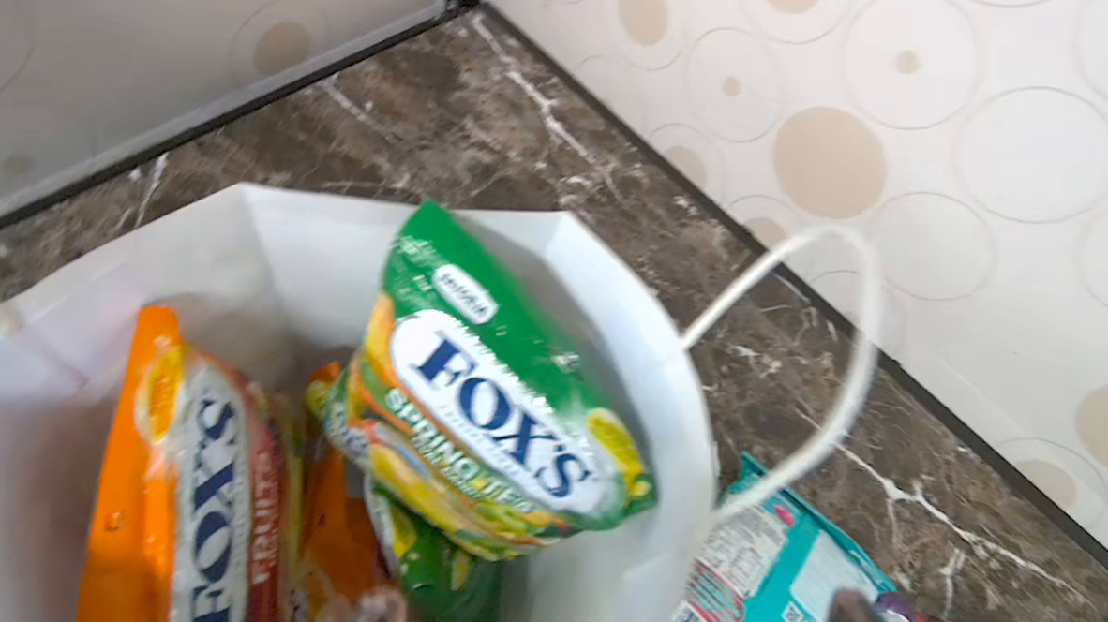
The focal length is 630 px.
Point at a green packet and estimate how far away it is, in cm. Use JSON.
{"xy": [471, 414], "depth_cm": 23.0}
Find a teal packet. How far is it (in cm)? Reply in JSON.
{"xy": [771, 570], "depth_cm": 43.3}
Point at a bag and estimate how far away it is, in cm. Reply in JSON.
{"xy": [259, 262], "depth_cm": 24.4}
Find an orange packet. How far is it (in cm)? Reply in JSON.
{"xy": [184, 590], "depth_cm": 19.5}
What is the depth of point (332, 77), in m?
0.589
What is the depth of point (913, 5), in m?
0.463
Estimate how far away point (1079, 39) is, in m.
0.411
